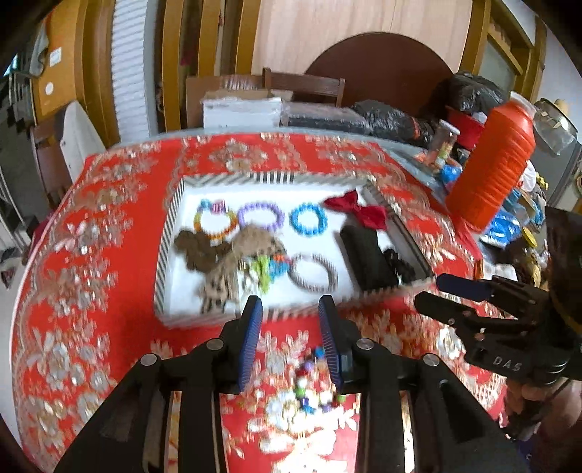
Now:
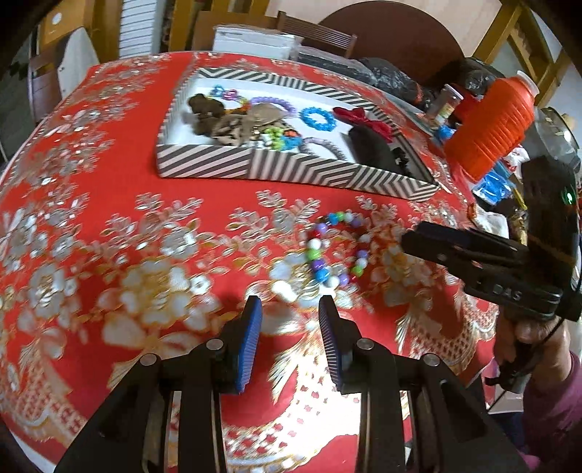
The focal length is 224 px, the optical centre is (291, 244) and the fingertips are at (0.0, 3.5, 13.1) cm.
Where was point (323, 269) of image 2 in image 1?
[309, 405]
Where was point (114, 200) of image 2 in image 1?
[131, 345]
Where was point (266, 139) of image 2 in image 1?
[254, 278]
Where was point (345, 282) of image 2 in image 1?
[328, 411]
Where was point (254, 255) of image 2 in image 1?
[252, 396]
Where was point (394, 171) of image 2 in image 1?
[385, 281]
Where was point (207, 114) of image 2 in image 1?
[196, 253]
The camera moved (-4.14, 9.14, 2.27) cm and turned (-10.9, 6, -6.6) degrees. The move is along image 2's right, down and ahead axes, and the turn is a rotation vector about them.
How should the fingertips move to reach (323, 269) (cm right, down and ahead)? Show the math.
In image 1: (309, 405)
Lens distortion: too large to triangulate
Depth by eye ≈ 16.4 cm
Right of the camera = (x - centre x) · depth / focal length = (323 - 291) · 16.4 / 224 = 2.3 cm
Down from the camera = (y - centre y) · depth / focal length = (269 - 244) · 16.4 / 224 = 1.8 cm
From the fingertips = (right, down, depth) - fingertips = (2.3, 1.8, 16.4) - (0.0, 3.5, 13.1) = (2.3, -1.7, 3.3) cm
Between the fingers? no
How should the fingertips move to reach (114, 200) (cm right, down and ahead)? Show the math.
In image 1: (131, 345)
Lens distortion: too large to triangulate
Depth by eye ≈ 14.6 cm
Right of the camera ≈ -15.2 cm
Down from the camera ≈ -3.8 cm
From the fingertips = (right, down, depth) - fingertips = (-15.2, -3.8, 14.6) - (0.0, 3.5, 13.1) = (-15.2, -7.3, 1.5) cm
Between the fingers? no
